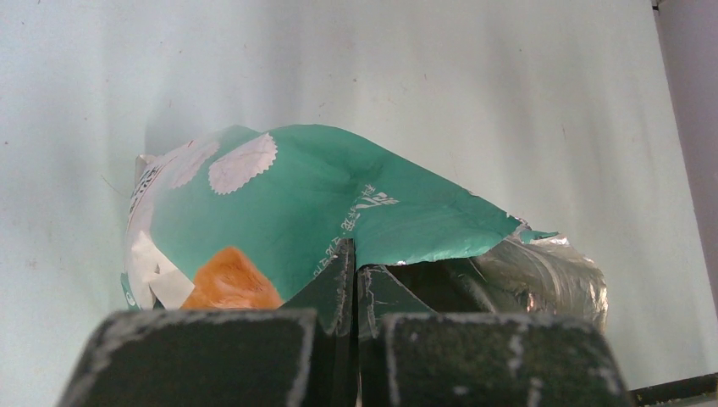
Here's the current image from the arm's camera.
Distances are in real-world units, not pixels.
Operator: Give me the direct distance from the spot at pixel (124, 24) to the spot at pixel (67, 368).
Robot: 383 mm
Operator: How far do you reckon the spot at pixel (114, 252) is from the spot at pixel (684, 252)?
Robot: 827 mm
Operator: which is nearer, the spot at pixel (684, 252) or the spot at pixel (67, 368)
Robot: the spot at pixel (67, 368)
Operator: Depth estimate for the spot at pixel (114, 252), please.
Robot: 387 mm
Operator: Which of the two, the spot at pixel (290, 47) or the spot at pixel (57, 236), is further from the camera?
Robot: the spot at pixel (290, 47)
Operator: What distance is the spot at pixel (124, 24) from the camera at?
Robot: 428 mm
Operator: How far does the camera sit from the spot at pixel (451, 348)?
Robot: 33 mm
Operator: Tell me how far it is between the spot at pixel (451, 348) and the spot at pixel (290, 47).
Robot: 505 mm
